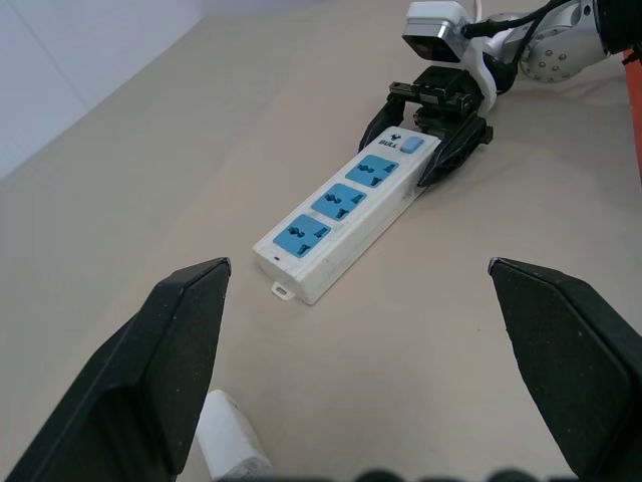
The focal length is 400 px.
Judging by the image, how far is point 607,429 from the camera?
0.205ft

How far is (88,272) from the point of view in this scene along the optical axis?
38.8 centimetres

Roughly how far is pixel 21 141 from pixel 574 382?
729mm

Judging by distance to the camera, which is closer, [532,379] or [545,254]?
[532,379]

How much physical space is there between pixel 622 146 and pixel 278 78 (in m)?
0.426

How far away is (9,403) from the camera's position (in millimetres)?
305

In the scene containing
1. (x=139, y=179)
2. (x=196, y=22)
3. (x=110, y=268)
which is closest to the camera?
(x=110, y=268)

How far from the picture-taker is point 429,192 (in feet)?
1.114

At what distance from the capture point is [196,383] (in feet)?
0.256

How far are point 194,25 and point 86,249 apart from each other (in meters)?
0.640

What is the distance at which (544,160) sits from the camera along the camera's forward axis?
0.328 meters

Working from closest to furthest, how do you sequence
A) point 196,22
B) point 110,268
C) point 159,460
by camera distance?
point 159,460 < point 110,268 < point 196,22

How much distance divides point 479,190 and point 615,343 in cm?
28.2

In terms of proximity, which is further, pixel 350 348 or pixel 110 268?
pixel 110 268

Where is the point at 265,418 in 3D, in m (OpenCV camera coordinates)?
(-0.035, 0.109, 0.244)

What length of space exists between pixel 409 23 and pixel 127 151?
1.361 ft

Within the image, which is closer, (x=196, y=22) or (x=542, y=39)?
(x=542, y=39)

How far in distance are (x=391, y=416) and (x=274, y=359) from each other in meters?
0.087

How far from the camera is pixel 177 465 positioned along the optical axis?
0.069 m

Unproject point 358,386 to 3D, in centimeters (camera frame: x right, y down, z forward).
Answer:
(2.3, 8.9, 24.3)

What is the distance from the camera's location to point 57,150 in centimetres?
61.2

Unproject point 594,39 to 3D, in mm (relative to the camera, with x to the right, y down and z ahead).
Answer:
(217, -162, 312)

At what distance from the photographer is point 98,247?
1.351 feet
